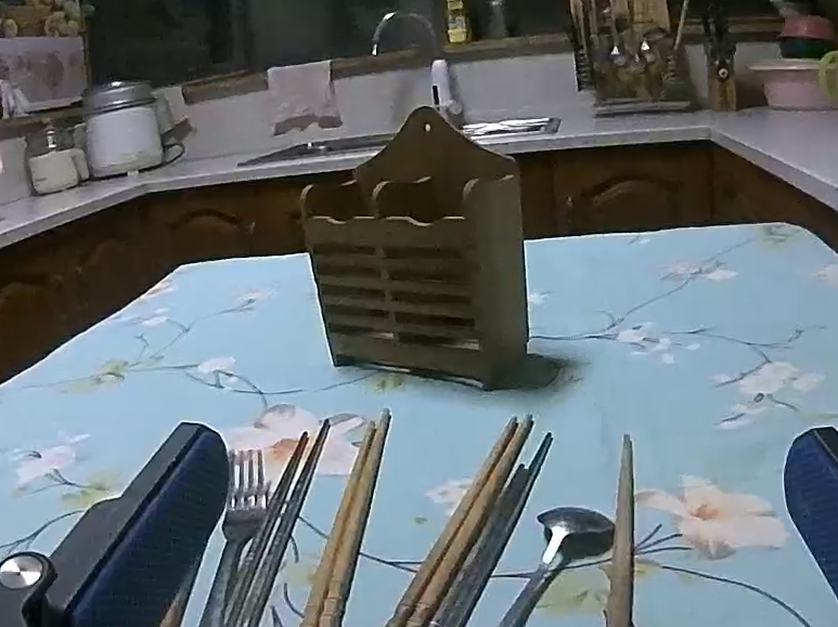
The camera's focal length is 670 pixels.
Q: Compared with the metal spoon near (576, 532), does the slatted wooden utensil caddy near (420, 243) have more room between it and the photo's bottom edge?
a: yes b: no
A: a
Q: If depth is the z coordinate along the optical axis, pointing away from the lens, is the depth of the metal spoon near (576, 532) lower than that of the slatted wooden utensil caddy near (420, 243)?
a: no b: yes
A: b
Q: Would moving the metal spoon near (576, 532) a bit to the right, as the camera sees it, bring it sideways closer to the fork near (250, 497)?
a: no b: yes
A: a
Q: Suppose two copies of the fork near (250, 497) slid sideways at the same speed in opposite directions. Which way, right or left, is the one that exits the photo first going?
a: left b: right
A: a
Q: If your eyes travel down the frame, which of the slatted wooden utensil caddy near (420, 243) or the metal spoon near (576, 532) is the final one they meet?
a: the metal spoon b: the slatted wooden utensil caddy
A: a
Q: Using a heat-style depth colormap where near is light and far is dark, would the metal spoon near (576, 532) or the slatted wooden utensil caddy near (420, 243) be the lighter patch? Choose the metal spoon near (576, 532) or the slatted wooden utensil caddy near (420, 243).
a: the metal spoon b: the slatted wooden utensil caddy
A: a
